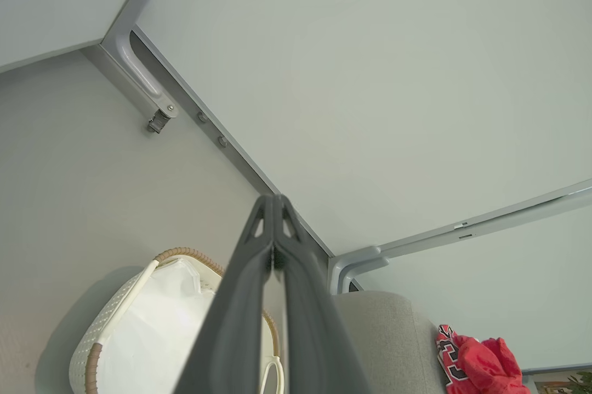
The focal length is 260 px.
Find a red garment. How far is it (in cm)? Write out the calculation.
Location: (480, 365)
Edge pixels: (438, 359), (514, 359)
Apparent size = 514 − 438 = 76 px
Real size ≈ 14.2 cm
Depth = focal length × real size ÷ apparent size = 260 × 14.2 ÷ 76 = 48.6 cm
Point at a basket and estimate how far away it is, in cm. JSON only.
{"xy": [87, 352], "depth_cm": 30.6}
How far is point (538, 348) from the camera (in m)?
1.092
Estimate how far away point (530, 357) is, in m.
1.142
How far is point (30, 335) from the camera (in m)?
0.351
